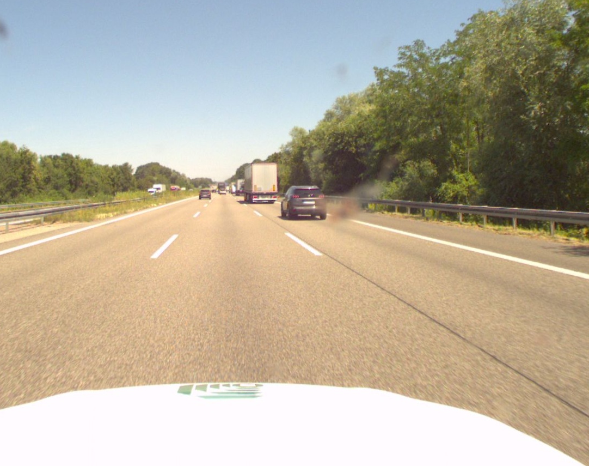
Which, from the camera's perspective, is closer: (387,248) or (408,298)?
(408,298)

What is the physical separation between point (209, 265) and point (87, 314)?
4189mm

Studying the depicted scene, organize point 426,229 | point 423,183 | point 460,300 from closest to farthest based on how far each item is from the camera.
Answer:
1. point 460,300
2. point 426,229
3. point 423,183

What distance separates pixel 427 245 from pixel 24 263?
379 inches

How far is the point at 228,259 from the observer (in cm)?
1130

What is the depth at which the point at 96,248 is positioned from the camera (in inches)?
524

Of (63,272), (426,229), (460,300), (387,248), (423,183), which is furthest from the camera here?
(423,183)

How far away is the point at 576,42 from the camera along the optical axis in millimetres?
21589

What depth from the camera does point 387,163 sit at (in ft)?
143

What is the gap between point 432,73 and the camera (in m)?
31.2

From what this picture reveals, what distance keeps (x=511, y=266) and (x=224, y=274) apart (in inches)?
209

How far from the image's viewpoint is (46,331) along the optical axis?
547 centimetres

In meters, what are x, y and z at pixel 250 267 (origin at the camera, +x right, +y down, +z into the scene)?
(-0.94, 0.63, 10.24)

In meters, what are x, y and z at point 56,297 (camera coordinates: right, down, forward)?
(-3.41, 0.92, 7.18)

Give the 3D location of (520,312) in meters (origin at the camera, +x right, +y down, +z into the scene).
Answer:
(2.55, 0.88, 6.81)

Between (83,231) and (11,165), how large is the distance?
199 ft

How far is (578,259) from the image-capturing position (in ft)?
38.1

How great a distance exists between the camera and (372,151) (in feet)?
152

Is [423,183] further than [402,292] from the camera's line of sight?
Yes

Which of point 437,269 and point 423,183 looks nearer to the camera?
point 437,269

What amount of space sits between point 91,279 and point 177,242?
6.12 meters

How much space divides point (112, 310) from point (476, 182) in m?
28.7

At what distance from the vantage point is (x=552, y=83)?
861 inches
